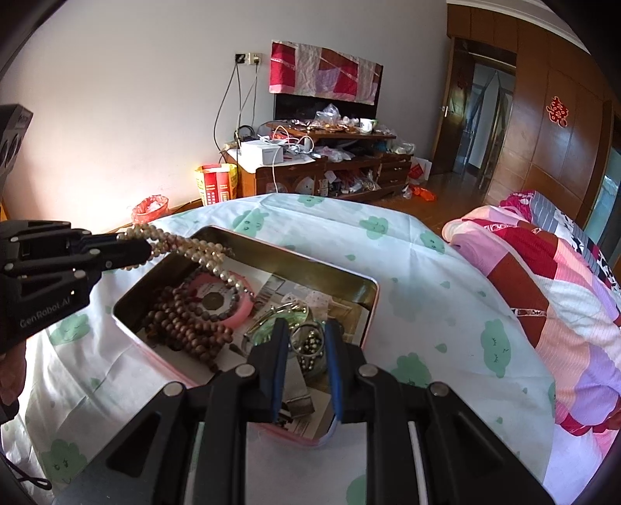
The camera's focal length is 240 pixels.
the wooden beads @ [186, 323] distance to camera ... 18 cm.
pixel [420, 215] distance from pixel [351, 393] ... 196 cm.
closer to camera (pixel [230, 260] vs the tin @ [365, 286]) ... The tin @ [365, 286].
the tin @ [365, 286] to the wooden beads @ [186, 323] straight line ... 16 cm.
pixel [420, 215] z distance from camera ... 174 cm.
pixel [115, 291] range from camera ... 21 cm.
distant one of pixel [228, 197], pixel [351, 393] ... Pixel [228, 197].
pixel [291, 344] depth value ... 17 cm.
